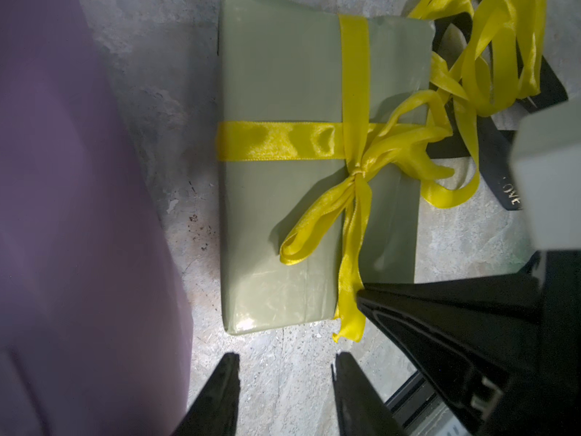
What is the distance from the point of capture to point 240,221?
0.143m

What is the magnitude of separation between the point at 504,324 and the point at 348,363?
74 mm

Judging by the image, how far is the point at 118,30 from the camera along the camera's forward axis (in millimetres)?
159

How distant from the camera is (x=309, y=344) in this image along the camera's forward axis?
0.229m

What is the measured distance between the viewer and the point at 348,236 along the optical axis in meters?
0.161

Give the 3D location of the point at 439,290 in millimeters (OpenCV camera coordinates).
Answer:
(79, 36, 130)

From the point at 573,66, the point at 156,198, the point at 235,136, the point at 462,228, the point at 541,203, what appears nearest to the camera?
the point at 541,203

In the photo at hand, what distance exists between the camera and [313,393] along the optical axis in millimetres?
236

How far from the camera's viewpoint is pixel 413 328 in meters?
0.139

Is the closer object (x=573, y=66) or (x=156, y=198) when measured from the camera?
(x=156, y=198)

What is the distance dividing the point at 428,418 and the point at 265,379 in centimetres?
21.3

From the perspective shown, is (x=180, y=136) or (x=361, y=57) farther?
(x=180, y=136)

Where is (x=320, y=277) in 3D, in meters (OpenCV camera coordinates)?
(0.020, 0.037, 0.163)

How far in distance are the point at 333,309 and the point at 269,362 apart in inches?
3.65

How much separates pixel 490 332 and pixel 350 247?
78mm

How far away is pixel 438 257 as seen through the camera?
10.54 inches

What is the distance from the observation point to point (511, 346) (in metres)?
0.097
